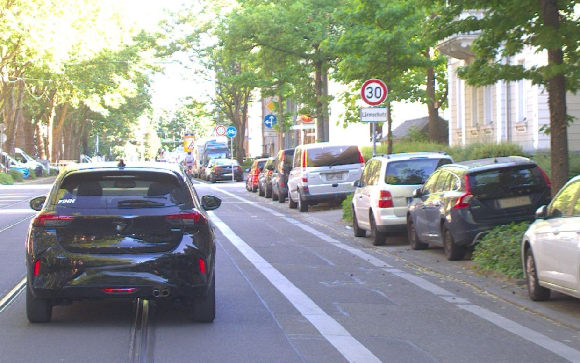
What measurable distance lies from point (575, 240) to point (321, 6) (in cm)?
3417

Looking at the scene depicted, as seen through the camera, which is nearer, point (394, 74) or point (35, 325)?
point (35, 325)

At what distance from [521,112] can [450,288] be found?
97.8 feet

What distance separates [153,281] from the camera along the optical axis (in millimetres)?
13485

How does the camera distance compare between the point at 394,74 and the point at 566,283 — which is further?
the point at 394,74

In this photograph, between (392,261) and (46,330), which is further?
(392,261)

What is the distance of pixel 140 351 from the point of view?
12494 mm

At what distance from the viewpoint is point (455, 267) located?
924 inches

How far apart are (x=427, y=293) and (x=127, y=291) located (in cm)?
632

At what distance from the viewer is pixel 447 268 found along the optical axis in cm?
2329

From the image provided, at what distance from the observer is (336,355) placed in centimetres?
1250

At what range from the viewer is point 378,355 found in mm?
12605

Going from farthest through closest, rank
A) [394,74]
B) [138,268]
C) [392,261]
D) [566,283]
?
[394,74] → [392,261] → [566,283] → [138,268]

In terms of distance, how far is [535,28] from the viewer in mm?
20558

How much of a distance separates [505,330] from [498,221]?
8.87 metres

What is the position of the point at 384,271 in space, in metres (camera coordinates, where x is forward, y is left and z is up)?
(22.19, -1.31, -1.24)

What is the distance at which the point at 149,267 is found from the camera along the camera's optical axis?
43.6 feet

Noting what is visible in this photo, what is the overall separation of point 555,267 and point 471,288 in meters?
2.80

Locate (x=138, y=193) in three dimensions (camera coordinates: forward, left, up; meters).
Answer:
(13.83, 1.31, -0.10)

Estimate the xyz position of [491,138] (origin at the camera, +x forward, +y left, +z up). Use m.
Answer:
(52.99, -6.67, 1.40)

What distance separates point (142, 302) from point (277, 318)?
204 centimetres

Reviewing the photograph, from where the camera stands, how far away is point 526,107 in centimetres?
4897

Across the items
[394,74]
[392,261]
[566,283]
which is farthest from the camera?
[394,74]
